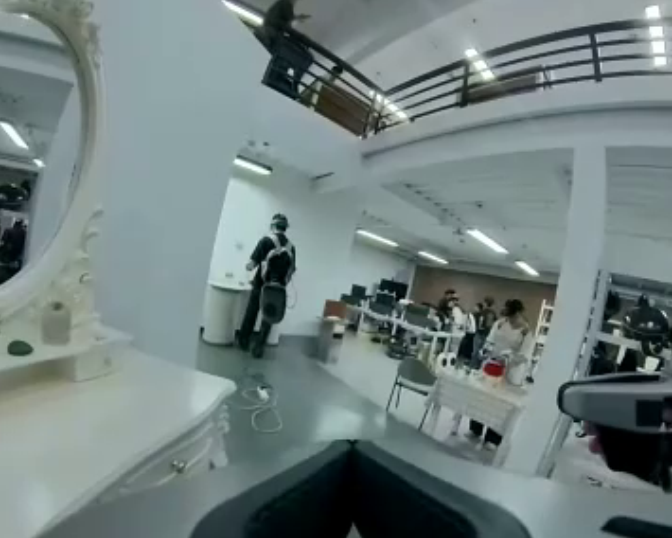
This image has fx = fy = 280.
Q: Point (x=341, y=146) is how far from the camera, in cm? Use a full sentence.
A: Relative to the camera, point (x=341, y=146) sits at a depth of 332.7 centimeters.
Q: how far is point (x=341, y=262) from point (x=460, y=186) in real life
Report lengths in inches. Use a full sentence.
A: The direct distance between point (x=460, y=186) and point (x=341, y=262) works out to 94.0 inches.
